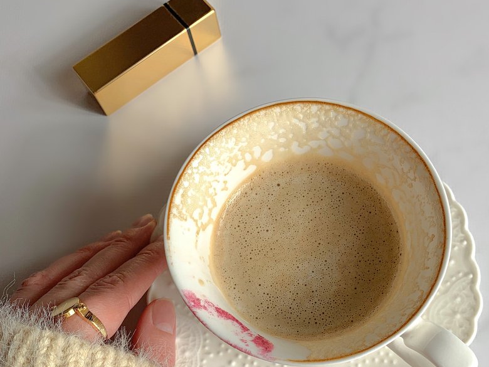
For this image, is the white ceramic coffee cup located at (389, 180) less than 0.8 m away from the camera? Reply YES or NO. YES
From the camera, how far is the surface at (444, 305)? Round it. It's 32 cm away.
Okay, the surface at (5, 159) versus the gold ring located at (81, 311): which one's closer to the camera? It looks like the gold ring located at (81, 311) is nearer.
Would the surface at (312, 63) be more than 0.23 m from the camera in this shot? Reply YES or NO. YES
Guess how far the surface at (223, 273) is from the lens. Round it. It's 34 cm away.
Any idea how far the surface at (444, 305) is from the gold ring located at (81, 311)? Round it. About 14 cm.
